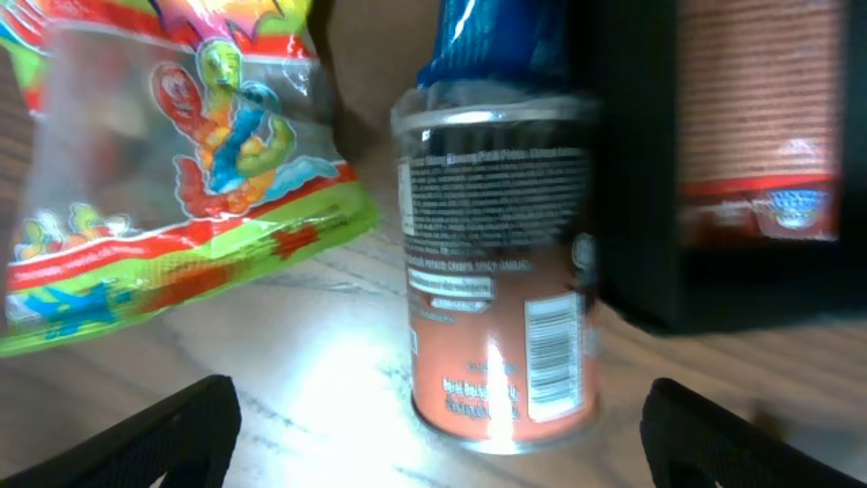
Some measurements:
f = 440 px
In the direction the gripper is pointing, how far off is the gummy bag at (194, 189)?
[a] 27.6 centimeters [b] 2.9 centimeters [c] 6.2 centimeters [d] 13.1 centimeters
[c]
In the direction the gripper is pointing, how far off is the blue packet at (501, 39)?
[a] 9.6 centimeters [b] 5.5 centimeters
[a]
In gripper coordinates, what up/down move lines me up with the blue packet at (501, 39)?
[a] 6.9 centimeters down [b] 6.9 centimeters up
[b]
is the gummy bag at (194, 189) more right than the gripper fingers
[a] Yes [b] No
[b]
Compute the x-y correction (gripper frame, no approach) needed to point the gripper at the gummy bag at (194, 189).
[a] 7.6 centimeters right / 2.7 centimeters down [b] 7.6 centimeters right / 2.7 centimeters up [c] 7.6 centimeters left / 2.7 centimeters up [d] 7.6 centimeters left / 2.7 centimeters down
[c]
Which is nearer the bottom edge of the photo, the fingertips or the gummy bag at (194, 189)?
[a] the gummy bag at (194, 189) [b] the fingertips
[b]
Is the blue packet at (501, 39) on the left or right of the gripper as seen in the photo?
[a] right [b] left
[a]
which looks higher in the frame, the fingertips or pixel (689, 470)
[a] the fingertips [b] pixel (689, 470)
[a]
